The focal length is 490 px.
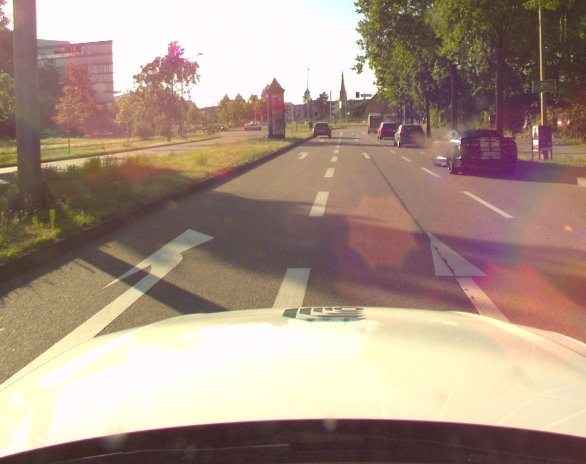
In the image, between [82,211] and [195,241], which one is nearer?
[195,241]

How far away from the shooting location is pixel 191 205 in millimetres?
9757

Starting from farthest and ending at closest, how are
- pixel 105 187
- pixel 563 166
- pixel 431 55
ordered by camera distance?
pixel 431 55 > pixel 563 166 > pixel 105 187

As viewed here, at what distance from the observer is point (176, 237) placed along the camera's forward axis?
7.01 metres

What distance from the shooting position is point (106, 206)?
27.1ft

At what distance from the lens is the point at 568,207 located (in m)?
8.55

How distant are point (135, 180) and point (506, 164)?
30.9 ft

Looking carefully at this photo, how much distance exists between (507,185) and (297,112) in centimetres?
6460

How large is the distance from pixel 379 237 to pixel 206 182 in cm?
682

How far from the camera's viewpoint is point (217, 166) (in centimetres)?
1532

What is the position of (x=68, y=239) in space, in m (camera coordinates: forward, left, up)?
(6.51, 2.80, -0.06)

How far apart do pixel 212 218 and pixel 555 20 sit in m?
16.8

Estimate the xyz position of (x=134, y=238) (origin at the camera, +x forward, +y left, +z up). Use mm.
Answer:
(7056, 2158, -48)

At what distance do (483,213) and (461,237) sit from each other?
1907 mm

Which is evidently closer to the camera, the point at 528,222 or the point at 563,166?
the point at 528,222

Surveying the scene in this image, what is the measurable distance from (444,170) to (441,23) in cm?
948

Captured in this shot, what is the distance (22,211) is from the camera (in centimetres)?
786

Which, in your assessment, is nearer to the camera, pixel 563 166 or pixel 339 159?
pixel 563 166

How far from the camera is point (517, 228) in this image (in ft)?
23.2

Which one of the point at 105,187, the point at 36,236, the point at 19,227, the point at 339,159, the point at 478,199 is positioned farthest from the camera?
the point at 339,159

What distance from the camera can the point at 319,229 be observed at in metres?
7.32

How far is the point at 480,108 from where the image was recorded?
150 ft

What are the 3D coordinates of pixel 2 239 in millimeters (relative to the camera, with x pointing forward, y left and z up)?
(6025, 3335, -41)
